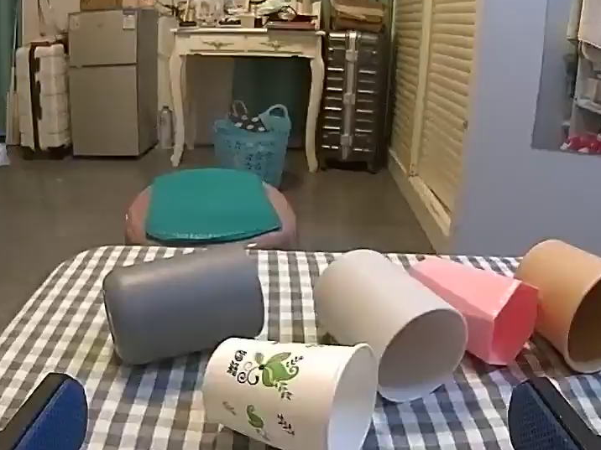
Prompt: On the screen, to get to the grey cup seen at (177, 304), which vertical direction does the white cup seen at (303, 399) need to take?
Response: Up.

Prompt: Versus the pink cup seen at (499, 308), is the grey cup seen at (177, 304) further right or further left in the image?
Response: Left.

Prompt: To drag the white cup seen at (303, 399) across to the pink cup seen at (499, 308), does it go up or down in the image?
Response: Up.

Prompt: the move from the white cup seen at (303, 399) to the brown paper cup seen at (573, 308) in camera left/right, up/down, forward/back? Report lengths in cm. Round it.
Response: 19 centimeters to the right, then 3 centimeters up, then 7 centimeters forward.

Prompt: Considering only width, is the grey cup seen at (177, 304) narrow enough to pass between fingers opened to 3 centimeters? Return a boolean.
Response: False

